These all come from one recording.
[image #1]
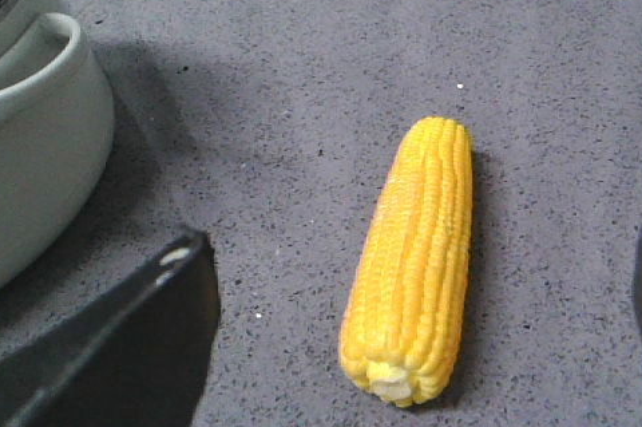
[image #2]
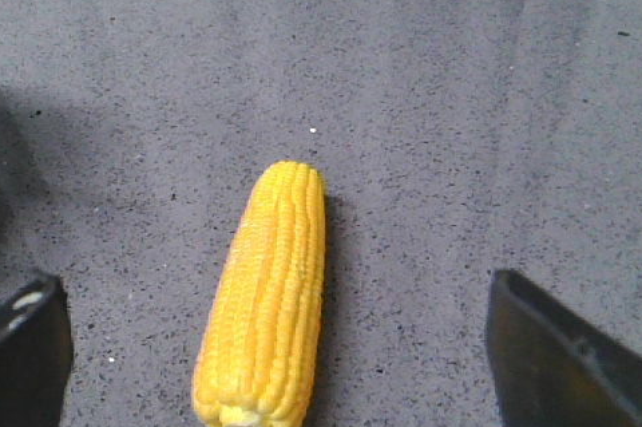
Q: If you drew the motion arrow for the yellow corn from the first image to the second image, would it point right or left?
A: Left.
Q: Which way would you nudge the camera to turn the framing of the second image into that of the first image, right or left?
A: Left.
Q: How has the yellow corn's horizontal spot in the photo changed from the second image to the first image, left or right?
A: Right.
